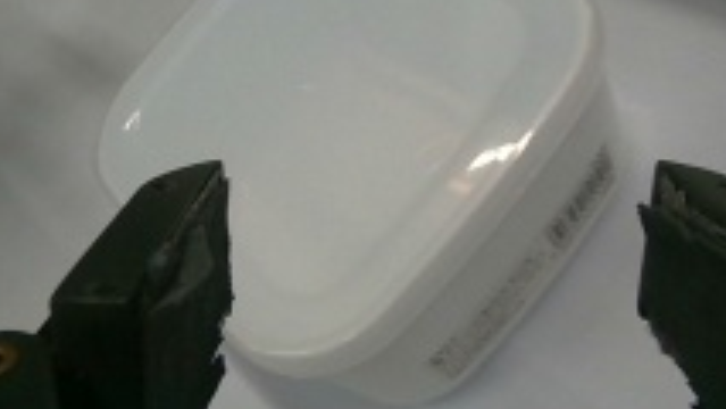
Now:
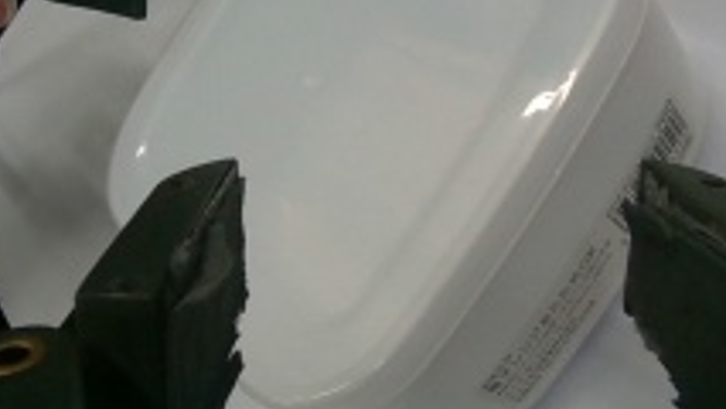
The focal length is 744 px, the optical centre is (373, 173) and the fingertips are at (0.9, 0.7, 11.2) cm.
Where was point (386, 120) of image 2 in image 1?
[372, 134]
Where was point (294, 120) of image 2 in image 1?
[284, 120]
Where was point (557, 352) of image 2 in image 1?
[489, 339]
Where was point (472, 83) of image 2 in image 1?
[450, 114]
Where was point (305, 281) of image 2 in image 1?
[277, 261]
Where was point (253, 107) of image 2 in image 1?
[245, 101]
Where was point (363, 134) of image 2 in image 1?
[348, 142]
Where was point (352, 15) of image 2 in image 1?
[347, 38]
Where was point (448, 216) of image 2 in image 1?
[425, 219]
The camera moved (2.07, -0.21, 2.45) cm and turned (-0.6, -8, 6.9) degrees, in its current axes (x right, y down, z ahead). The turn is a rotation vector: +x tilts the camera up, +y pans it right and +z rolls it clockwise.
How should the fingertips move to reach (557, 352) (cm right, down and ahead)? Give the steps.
In image 1: (489, 339)
Lens distortion: small
Without the rotation = (489, 339) rotated by (0.6, 8, -6.9) degrees = (617, 314)
Parallax in x = 617 - 557 = 60 px
Pixels from centre = 617 - 373 = 244 px
Depth = (focal length × move right - pixels from centre × move ahead) / parallax = (744 × 2.07 - 244 × 2.45) / 60 = (1540.08 - 597.8) / 60 = 942.28 / 60 = 15.7 cm
Right of the camera = (x - centre x) × depth / focal length = (557 - 373) × 15.7 / 744 = 3.9 cm
Down from the camera = (y - centre y) × depth / focal length = (352 - 173) × 15.7 / 744 = 3.8 cm
Offset = (right, down, depth) - fingertips = (3.9, 3.8, 15.7) - (0.9, 0.7, 11.2) = (3.0, 3.1, 4.5) cm
Between the fingers? no
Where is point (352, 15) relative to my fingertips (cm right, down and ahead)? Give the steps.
In image 1: (347, 38)
Lens distortion: small
Without the rotation = (347, 38) rotated by (0.6, 8, -6.9) degrees = (434, 27)
Parallax in x = 434 - 352 = 82 px
Pixels from centre = 434 - 373 = 61 px
Depth = (focal length × move right - pixels from centre × move ahead) / parallax = (744 × 2.07 - 61 × 2.45) / 82 = (1540.08 - 149.45) / 82 = 1390.63 / 82 = 17.0 cm
Right of the camera = (x - centre x) × depth / focal length = (352 - 373) × 17.0 / 744 = -0.5 cm
Down from the camera = (y - centre y) × depth / focal length = (15 - 173) × 17.0 / 744 = -3.6 cm
Offset = (right, down, depth) - fingertips = (-0.5, -3.6, 17.0) - (0.9, 0.7, 11.2) = (-1.4, -4.3, 5.8) cm
Between the fingers? no
